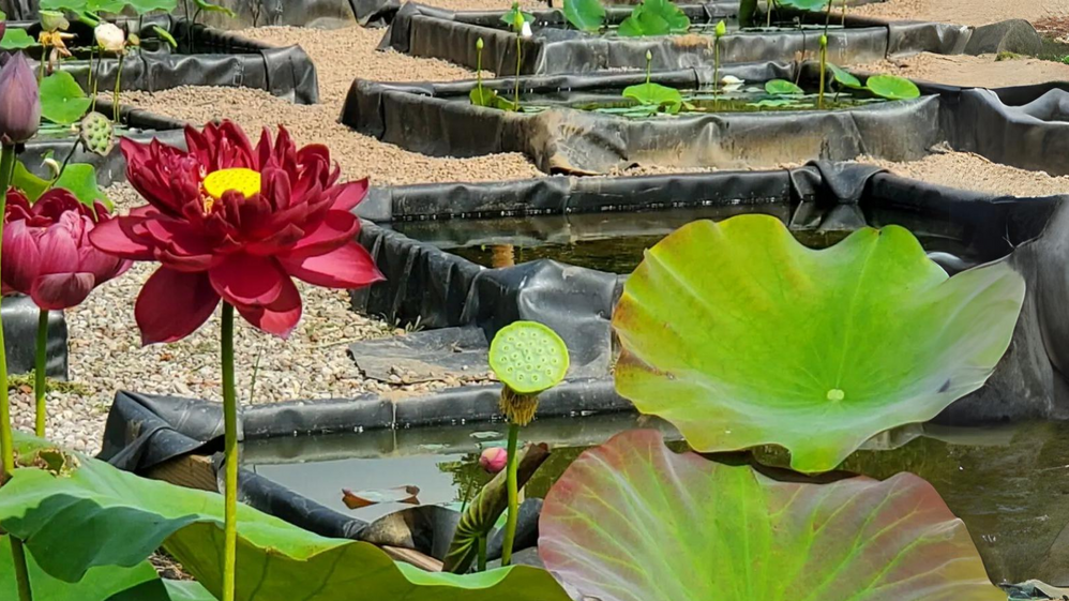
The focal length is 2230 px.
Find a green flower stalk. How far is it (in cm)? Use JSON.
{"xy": [13, 131], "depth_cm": 180.9}
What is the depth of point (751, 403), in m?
2.02
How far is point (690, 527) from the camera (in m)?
1.94
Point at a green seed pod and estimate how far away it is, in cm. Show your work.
Pixel: (526, 366)
Endpoints: (515, 423), (535, 321)
Apparent size = √((535 − 515)² + (423 − 321)²) = 104 px
Physical size ≈ 8.9 cm
Distance = focal length × physical size ÷ apparent size = 2230 × 8.9 ÷ 104 = 190.8 cm
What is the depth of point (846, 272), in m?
2.06
